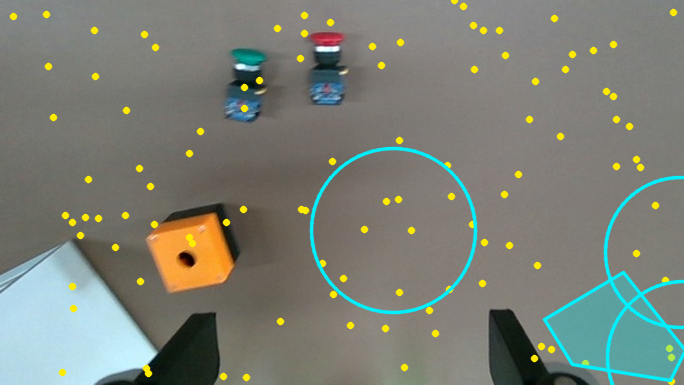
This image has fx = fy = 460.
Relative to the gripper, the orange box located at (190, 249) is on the left.
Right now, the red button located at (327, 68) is three hundred ninety millimetres from the gripper tips.
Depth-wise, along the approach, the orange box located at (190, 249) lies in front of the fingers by three hundred sixty-five millimetres.
